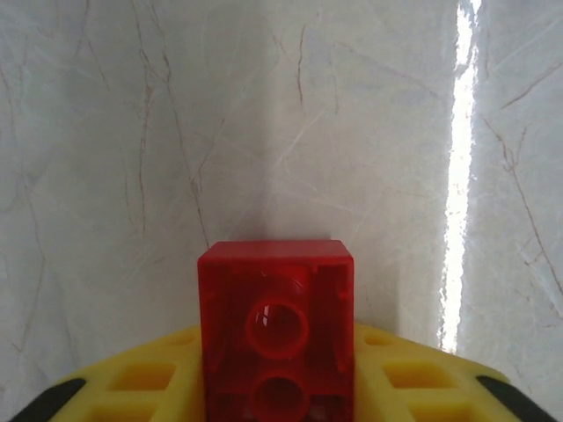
Work out how far the red lego located at (x=277, y=300) is from the camera's viewpoint. No need to be exact.
75 millimetres
Estimate the camera's range to the point at (x=350, y=118). No need to be exact.
86 millimetres
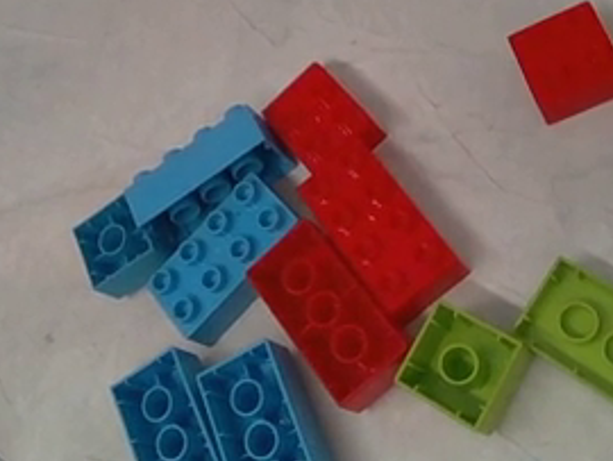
Work out how far the point at (x=486, y=37) is from the camera's viewpoint. No need to be exact.
351 millimetres
Estimate the camera's range to the point at (x=214, y=289). No need to be exact.
344 millimetres
